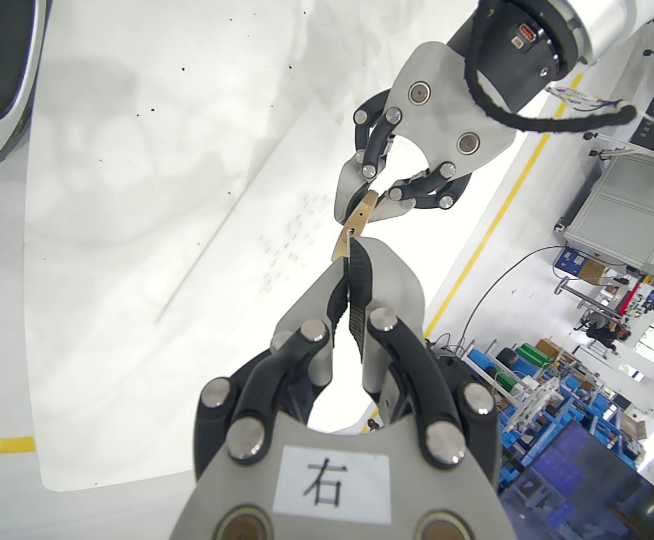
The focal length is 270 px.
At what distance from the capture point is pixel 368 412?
2467mm

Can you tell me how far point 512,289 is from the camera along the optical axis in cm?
286.2

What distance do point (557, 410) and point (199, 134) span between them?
5737 mm

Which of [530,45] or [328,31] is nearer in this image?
[530,45]

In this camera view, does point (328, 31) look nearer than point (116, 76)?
No

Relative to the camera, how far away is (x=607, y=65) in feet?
5.555

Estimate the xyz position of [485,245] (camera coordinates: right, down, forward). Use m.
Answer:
(1.274, -0.195, 2.073)

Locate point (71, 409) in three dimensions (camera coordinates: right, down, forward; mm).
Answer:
(-307, 168, 312)

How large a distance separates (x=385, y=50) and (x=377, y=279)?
0.946ft

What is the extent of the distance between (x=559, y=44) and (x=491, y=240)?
2325 mm

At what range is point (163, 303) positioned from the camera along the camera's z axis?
11.72 inches

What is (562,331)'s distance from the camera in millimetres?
5376

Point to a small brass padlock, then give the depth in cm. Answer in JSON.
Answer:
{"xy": [360, 219], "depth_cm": 16.3}

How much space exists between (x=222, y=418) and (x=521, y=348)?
544.6 cm

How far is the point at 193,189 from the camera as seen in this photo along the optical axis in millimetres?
255

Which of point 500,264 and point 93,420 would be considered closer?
point 93,420

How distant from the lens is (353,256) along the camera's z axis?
0.113 m

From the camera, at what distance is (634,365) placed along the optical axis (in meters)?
4.837
